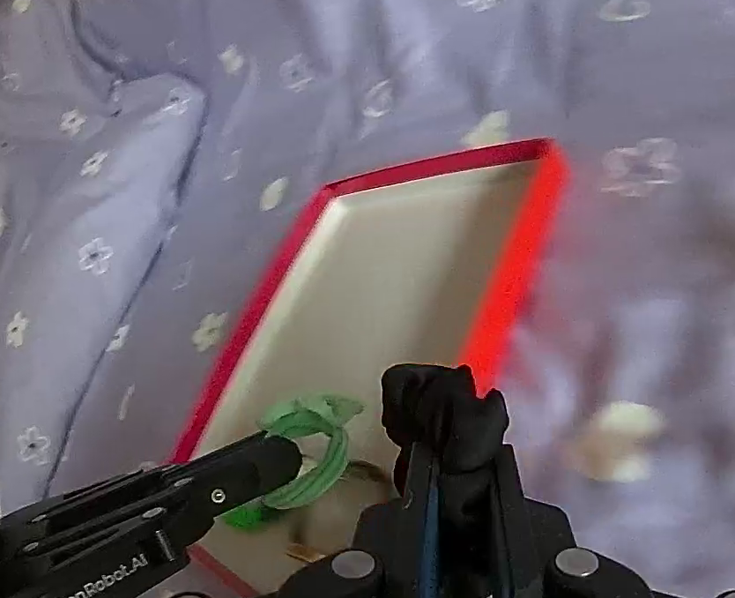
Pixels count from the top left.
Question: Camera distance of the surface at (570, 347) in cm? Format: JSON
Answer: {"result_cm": 22.9}

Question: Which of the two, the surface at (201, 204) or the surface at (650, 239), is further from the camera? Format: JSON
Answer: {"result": "surface at (201, 204)"}

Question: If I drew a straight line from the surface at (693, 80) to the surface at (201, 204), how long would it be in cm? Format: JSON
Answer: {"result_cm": 57.7}

